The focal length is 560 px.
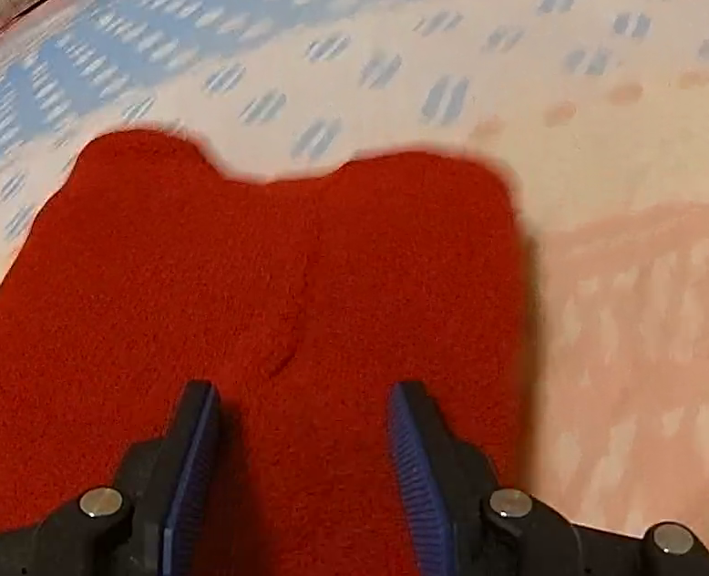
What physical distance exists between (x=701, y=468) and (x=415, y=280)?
3.71 inches

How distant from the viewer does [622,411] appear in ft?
0.448

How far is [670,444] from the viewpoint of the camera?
125 mm

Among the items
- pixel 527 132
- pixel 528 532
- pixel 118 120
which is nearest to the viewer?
pixel 528 532

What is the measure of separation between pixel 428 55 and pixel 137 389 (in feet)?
0.744

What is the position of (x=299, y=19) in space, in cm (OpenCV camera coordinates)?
(-3.8, -19.8, 38.1)

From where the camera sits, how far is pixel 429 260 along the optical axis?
0.158 metres

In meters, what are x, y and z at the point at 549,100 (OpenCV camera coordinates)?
(0.086, -0.080, 0.226)

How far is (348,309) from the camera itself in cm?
15.3

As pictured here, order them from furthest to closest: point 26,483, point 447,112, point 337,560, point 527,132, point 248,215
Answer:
point 447,112, point 527,132, point 248,215, point 26,483, point 337,560

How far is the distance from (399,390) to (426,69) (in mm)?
209

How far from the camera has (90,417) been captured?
0.148 m

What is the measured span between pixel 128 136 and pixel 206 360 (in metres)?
0.150

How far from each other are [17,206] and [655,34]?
40.6 centimetres

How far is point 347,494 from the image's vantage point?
119 mm

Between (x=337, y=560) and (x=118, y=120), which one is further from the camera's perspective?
(x=118, y=120)

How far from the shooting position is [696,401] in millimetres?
129

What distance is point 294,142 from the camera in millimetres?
268

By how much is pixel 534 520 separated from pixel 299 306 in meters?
0.096

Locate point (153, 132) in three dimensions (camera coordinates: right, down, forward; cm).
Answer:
(-9.5, -7.4, 24.9)

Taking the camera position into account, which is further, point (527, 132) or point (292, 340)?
point (527, 132)

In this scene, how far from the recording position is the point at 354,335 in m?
0.147

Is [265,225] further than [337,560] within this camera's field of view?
Yes
